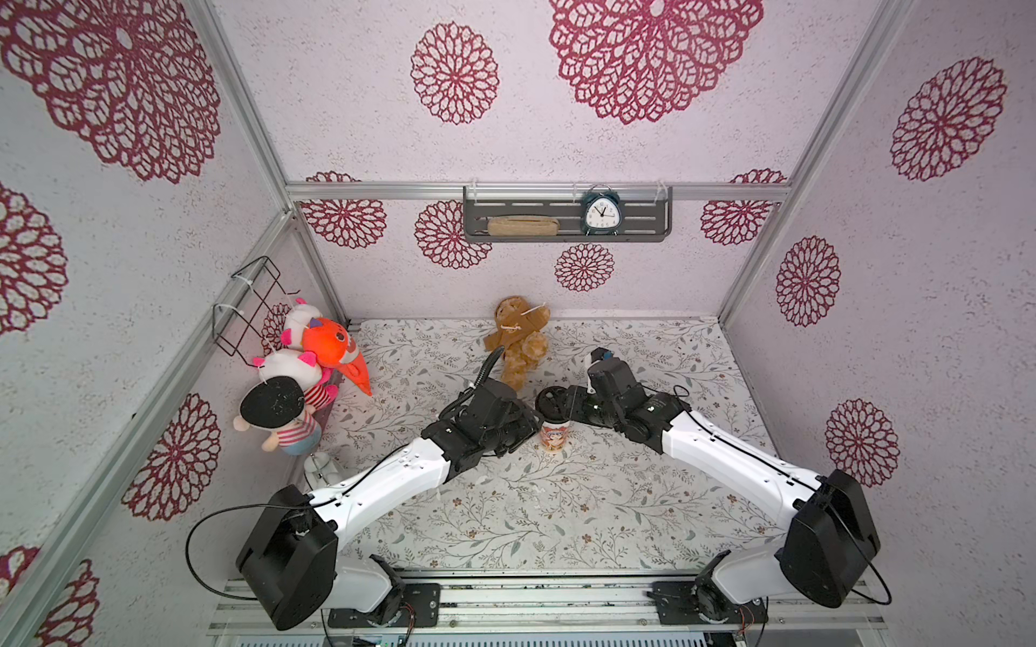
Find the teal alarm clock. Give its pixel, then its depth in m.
(601, 210), 0.915 m
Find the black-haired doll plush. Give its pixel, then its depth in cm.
(278, 404), 78.0 cm
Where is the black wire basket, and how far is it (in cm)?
(241, 332), 76.6 cm
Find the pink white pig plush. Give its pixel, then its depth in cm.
(291, 360), 85.8 cm
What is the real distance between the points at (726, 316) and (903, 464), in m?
0.625
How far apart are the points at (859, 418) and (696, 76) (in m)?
0.747
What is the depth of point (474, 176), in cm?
93.1
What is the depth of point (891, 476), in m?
0.734
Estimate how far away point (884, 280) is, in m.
0.742
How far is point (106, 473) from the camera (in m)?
0.532
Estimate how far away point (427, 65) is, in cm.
77.0
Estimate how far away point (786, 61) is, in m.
0.770
